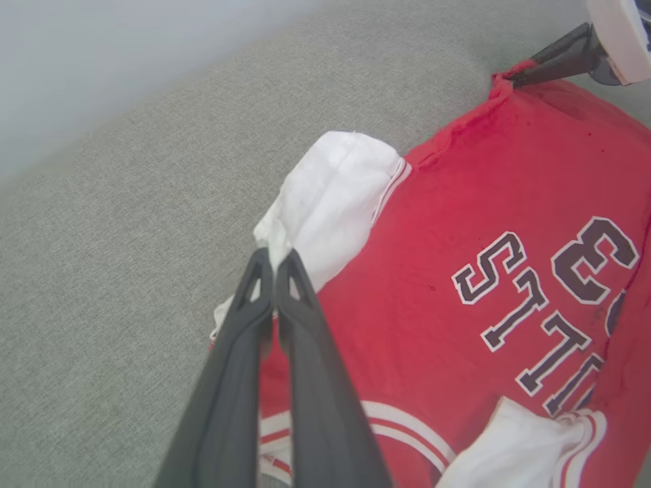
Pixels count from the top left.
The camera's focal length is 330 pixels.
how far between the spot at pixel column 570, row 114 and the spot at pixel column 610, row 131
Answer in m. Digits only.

0.041

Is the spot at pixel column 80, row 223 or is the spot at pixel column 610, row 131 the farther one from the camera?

spot at pixel column 610, row 131

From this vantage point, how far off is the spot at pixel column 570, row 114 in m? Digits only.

0.334

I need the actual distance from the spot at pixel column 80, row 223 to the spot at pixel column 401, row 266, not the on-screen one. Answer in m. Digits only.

0.242

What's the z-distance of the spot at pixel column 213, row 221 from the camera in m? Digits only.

0.241

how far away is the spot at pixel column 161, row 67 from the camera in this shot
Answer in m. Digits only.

0.440

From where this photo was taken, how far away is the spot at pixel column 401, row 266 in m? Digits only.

0.241

